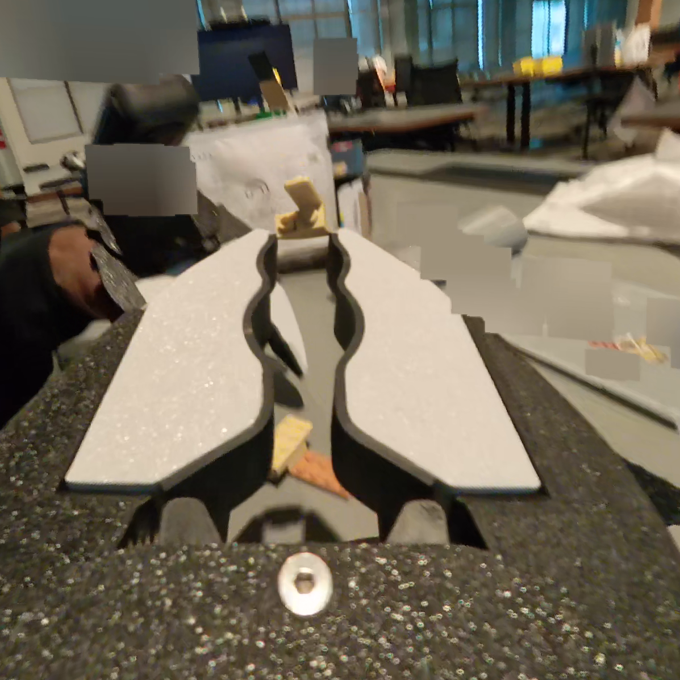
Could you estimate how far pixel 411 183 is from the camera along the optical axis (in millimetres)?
729

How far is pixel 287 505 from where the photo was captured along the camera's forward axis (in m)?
0.222

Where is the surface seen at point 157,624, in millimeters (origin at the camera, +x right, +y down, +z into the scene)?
(-19, 28, 50)

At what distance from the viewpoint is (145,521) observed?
0.212 feet

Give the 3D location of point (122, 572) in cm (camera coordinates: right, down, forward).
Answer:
(-2.4, 2.5, 5.3)

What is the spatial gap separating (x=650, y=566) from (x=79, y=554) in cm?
6.9

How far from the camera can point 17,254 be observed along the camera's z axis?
10.86 inches

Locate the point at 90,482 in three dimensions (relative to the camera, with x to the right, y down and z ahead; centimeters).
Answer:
(-3.5, 1.9, 6.5)

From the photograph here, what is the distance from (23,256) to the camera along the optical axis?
27.5 centimetres

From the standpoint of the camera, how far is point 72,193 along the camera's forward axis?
159.2cm

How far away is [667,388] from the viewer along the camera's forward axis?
0.843 ft

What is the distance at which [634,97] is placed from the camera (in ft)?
11.826

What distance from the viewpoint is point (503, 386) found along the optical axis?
0.274 feet

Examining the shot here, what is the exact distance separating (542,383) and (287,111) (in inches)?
154.82
